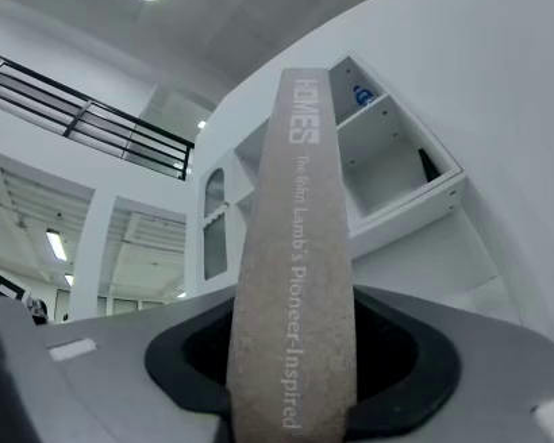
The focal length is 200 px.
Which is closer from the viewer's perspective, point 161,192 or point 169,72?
point 161,192

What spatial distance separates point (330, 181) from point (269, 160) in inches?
1.35

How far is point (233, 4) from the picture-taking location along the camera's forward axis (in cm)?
232.9

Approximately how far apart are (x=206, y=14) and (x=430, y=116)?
4.183m

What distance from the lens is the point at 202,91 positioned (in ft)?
10.774

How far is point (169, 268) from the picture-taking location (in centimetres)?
406.3

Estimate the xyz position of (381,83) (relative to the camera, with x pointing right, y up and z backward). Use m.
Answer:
(0.318, 0.416, -0.479)

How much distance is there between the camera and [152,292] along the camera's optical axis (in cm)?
551.9

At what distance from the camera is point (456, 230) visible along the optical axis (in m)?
0.490

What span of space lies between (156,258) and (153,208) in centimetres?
192.9

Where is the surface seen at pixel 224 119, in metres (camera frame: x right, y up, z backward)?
(-0.620, 1.136, -2.118)

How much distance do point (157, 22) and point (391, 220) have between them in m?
4.672

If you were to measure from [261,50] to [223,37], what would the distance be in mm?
796

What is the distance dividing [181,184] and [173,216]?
0.401 metres

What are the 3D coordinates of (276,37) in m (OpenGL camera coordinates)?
(-0.112, 3.490, -2.935)

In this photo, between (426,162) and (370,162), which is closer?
(426,162)

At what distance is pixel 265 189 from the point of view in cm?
10.0

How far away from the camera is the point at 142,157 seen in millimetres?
2393

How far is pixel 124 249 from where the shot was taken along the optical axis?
315.8 centimetres

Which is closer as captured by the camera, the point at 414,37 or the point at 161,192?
the point at 414,37

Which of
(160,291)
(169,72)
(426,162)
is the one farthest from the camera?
(160,291)

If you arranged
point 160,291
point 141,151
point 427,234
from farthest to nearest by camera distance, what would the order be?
point 160,291
point 141,151
point 427,234

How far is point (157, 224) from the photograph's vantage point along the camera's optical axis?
2704 millimetres
